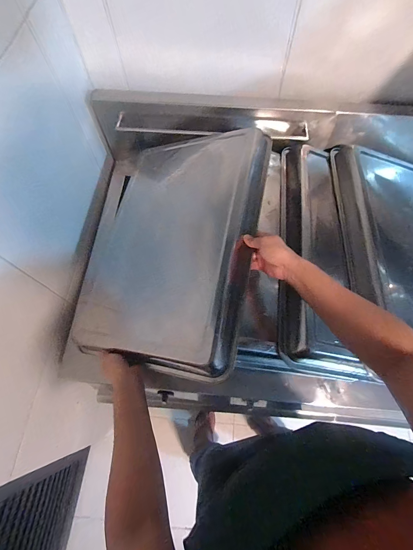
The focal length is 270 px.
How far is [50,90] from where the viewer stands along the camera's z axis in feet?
1.947

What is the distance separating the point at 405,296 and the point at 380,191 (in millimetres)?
285

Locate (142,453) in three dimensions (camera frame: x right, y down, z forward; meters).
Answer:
(-0.101, 0.283, 0.435)

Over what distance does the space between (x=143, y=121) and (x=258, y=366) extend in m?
0.697

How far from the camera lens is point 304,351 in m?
0.525

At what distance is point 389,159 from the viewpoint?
28.53 inches

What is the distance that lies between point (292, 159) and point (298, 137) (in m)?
0.058

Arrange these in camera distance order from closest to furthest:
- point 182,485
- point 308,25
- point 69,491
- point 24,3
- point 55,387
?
1. point 24,3
2. point 308,25
3. point 55,387
4. point 69,491
5. point 182,485

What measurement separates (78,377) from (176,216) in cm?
45.3

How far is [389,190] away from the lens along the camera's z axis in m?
0.724

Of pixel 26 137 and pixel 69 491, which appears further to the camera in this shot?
pixel 69 491

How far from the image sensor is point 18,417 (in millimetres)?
592

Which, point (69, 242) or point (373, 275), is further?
point (69, 242)

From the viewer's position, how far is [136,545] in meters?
0.359

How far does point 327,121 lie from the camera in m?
0.716

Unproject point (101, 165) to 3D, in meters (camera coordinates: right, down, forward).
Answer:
(-0.319, -0.333, 0.832)

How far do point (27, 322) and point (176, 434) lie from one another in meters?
1.017

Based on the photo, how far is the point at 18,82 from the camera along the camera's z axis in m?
0.521

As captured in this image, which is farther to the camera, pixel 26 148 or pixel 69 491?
pixel 69 491

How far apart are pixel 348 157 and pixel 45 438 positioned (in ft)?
3.366

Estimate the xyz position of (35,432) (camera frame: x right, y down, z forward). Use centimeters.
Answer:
(-39.4, 36.5, 63.5)

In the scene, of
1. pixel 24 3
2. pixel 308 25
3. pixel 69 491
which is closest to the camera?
pixel 24 3

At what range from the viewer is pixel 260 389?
24.24 inches
